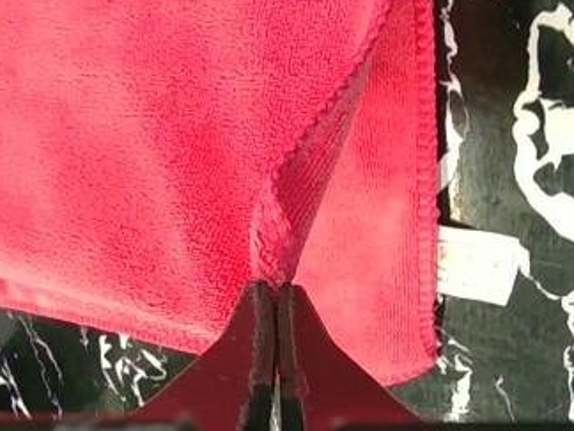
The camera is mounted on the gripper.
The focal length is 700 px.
Which sits in front relative to the camera, the surface at (x=326, y=286) or the surface at (x=268, y=307)?
the surface at (x=268, y=307)
Q: distance between the surface at (x=326, y=286) and the surface at (x=222, y=188), in centimeters? Round it. Don't use digits.
six centimetres
Depth reading at the surface at (x=222, y=188), in centimeters? Round it. Don't use digits.
twenty-one centimetres
Depth of the surface at (x=224, y=210) from the viewer, in centimeters? Round it. Don't use digits.
twenty-one centimetres
distance camera the surface at (x=167, y=231)
I need it in centimeters. Round it. Don't use digits.
twenty-one centimetres
From this vantage point, how far off is the surface at (x=509, y=242), in centimeters? Round it. Don't use digits.
twenty-two centimetres
Distance of the surface at (x=186, y=101) from the lens, in centimeters? Round it. Don't use digits.
twenty-two centimetres
